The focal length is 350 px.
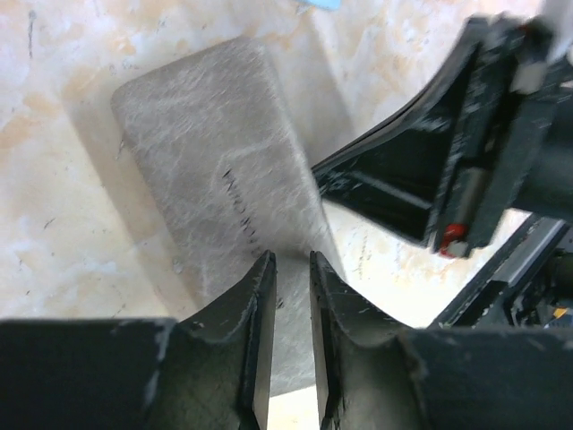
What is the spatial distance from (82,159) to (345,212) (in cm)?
16.0

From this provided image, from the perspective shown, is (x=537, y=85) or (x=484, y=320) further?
(x=484, y=320)

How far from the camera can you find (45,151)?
0.496 feet

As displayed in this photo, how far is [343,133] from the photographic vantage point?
0.24m

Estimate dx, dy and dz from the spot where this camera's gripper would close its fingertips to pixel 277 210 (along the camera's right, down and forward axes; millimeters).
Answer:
(-7, -21, 11)

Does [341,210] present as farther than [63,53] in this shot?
Yes

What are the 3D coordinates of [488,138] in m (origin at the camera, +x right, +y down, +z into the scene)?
(0.082, -0.032, 0.144)

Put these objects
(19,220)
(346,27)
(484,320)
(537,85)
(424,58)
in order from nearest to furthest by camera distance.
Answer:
1. (537,85)
2. (19,220)
3. (346,27)
4. (424,58)
5. (484,320)

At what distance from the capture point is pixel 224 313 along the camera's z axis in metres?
0.08

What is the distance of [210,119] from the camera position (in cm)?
14.9

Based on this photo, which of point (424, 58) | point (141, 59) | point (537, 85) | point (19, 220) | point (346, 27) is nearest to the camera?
point (537, 85)

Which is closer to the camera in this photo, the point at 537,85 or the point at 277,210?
the point at 537,85

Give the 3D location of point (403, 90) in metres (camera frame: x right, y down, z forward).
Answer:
(0.087, -0.097, 0.270)

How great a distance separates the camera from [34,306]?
152 millimetres

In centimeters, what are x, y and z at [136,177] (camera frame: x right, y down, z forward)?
(-7.6, -1.9, 17.1)

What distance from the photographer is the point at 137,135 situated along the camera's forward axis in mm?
149

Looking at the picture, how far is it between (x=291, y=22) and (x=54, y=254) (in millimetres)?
183

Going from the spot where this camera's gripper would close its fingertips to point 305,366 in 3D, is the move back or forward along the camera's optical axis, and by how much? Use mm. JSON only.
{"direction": "forward", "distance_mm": 20}

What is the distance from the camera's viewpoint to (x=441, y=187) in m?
0.16

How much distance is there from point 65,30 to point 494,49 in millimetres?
176

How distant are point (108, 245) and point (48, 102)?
68 millimetres

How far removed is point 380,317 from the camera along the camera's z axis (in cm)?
8.0

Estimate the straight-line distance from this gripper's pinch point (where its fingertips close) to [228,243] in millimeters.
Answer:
33

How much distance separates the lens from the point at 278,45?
0.21m

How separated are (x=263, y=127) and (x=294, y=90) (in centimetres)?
7.5

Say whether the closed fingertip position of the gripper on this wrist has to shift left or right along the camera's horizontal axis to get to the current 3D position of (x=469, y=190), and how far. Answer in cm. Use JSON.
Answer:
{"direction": "right", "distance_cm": 7.8}
